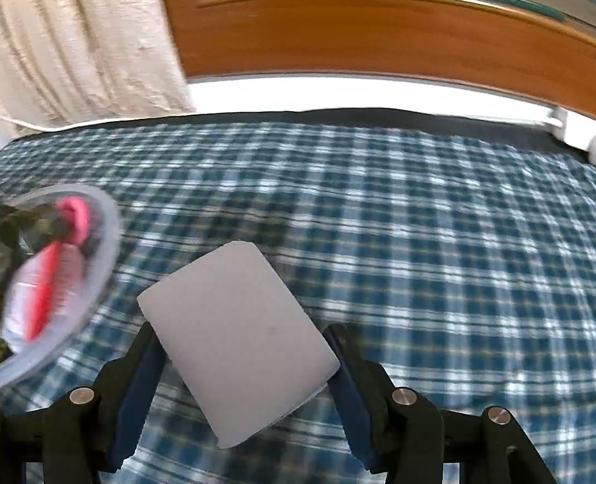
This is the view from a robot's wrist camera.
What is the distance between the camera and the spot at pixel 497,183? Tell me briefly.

0.294 m or so.

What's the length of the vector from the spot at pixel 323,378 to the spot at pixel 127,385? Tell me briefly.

approx 0.055 m

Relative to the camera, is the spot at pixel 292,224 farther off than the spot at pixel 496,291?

yes

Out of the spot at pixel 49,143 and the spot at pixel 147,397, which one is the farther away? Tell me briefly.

The spot at pixel 49,143, it's more distant.

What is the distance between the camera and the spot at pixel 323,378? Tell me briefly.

Around 0.094 m.

